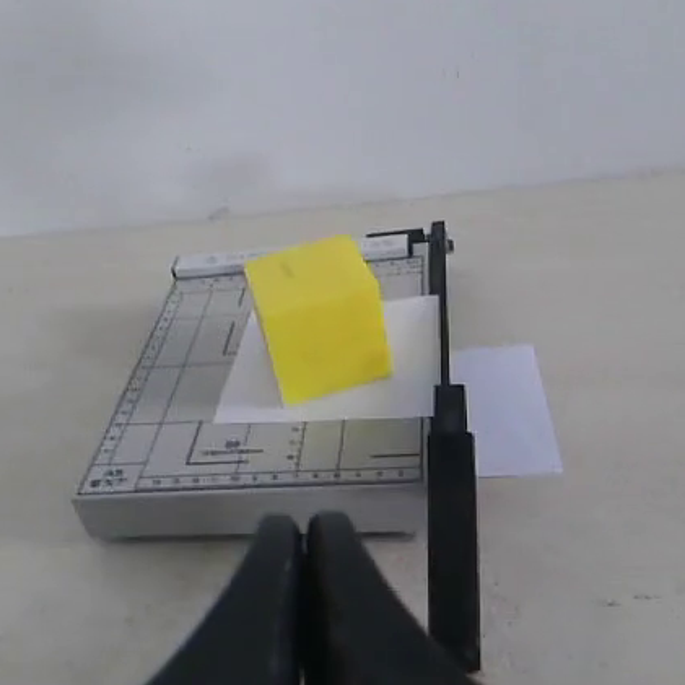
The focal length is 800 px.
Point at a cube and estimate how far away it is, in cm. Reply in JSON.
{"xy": [314, 292], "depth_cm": 39.4}
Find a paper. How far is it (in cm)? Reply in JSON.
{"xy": [510, 418], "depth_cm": 43.3}
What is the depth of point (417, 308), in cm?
46.7
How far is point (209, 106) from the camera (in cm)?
62.7
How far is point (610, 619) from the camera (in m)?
0.331
